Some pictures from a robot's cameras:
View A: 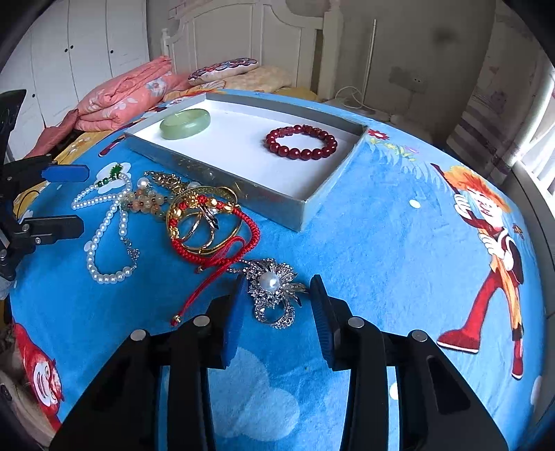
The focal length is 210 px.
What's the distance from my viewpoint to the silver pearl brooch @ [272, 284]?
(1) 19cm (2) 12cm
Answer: 2
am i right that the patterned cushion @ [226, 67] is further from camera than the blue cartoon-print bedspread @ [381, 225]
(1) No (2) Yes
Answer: 2
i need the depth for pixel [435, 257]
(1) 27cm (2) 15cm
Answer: 2
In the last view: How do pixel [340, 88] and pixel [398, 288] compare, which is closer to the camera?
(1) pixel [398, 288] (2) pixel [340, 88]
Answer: 1
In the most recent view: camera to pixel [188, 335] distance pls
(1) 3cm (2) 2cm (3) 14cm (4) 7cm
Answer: 4
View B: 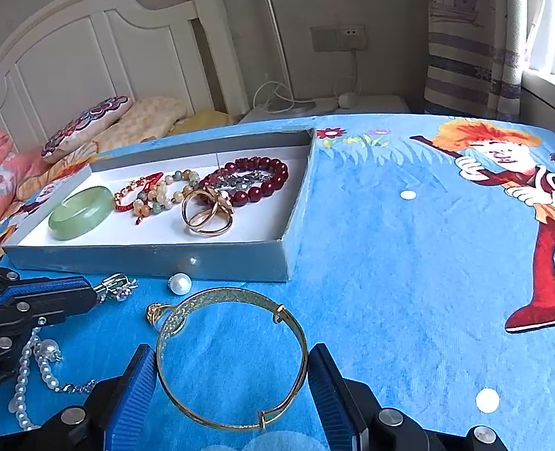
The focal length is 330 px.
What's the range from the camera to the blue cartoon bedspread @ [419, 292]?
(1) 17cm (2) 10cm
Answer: 1
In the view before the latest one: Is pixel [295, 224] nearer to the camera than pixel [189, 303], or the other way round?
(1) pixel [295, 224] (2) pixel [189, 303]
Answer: 2
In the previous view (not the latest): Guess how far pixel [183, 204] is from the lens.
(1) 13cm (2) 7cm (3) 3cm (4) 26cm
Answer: 1
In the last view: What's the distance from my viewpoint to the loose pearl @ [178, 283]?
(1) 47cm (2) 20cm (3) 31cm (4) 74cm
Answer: 2
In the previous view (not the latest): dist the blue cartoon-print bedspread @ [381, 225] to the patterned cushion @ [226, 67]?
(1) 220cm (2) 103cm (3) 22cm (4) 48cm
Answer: 2
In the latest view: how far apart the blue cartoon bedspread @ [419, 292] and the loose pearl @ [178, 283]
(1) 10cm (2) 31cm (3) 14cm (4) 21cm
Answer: 3
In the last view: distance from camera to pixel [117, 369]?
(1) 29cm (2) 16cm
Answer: 2
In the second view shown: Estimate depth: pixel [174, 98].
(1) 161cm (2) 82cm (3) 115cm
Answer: 3
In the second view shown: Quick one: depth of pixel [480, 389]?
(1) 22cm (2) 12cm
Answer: 2
